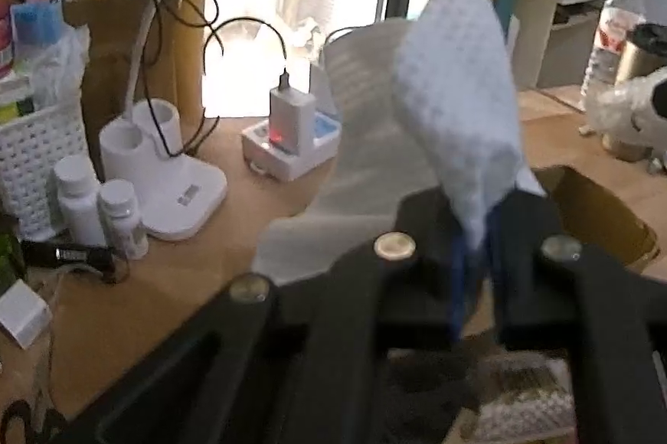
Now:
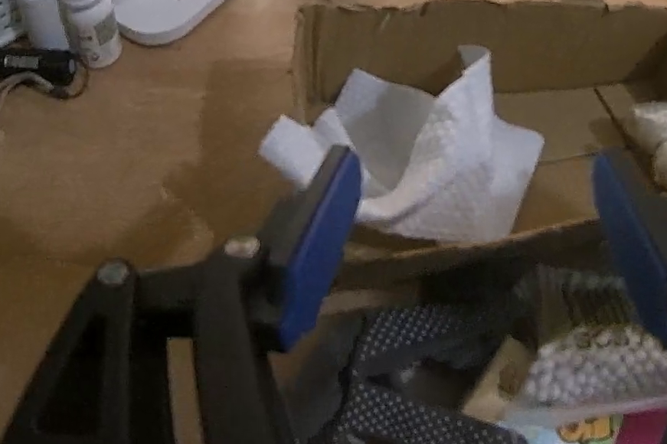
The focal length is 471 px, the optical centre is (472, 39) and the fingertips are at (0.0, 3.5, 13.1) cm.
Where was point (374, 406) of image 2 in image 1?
out of view
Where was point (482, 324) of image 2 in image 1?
[443, 397]
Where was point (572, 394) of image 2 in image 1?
[507, 432]
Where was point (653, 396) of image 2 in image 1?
[566, 428]
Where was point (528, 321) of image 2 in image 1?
[475, 396]
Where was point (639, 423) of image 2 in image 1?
out of view
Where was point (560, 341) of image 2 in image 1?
[494, 401]
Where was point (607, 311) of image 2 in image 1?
[526, 382]
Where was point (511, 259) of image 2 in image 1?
[459, 357]
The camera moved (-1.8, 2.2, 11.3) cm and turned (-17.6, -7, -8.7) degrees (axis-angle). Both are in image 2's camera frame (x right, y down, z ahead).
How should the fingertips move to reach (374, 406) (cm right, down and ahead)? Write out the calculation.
Match in image 1: out of view, so can't triangulate
Estimated depth ≈ 12.4 cm
Right of the camera ≈ -3.4 cm
Down from the camera ≈ 12.8 cm
Offset = (right, down, depth) − fingertips = (-3.4, 12.8, 12.4) − (0.0, 3.5, 13.1) = (-3.4, 9.3, -0.7) cm
Between the fingers? no
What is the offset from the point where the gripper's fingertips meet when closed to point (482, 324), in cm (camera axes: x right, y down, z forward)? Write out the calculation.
Match in image 1: (443, 397)
Lens distortion: too large to triangulate
Estimated depth ≈ 15.7 cm
Right of the camera ≈ 0.4 cm
Down from the camera ≈ 10.9 cm
Offset = (right, down, depth) − fingertips = (0.4, 10.9, 15.7) − (0.0, 3.5, 13.1) = (0.4, 7.4, 2.6) cm
Between the fingers? no
